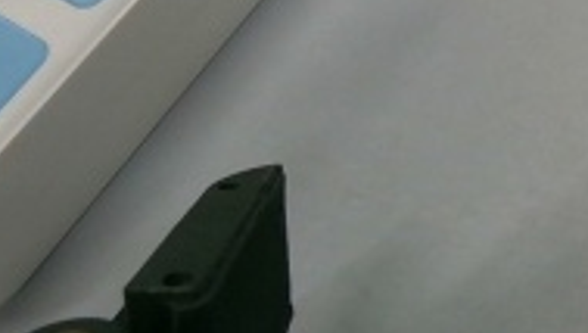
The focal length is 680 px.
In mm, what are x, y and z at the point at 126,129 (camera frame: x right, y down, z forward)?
(-32, -7, 139)

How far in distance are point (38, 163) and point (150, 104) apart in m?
0.024

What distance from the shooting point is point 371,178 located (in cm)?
13.3

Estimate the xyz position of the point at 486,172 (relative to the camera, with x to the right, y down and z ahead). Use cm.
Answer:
(3.8, 0.1, 12.8)

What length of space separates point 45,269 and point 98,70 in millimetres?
42

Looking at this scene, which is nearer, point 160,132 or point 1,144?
point 1,144

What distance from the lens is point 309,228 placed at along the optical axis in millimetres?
132

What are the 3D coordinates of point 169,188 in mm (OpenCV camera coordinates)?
(-24, 4, 143)

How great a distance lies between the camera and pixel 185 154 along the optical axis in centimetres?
14.5

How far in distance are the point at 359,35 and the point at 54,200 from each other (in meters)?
0.068

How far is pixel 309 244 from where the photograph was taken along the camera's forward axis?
5.15 inches

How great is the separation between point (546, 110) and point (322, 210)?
4.9 centimetres

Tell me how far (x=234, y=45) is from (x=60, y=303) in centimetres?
6.3

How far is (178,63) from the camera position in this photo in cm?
14.2

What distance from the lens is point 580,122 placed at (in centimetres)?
12.7

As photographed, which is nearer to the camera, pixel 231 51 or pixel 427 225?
pixel 427 225

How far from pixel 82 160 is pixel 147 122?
15 millimetres

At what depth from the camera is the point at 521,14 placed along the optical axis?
5.50 inches

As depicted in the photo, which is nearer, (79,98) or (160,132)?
(79,98)

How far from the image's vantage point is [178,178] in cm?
14.3

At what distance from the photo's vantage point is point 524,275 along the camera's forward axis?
0.387 feet
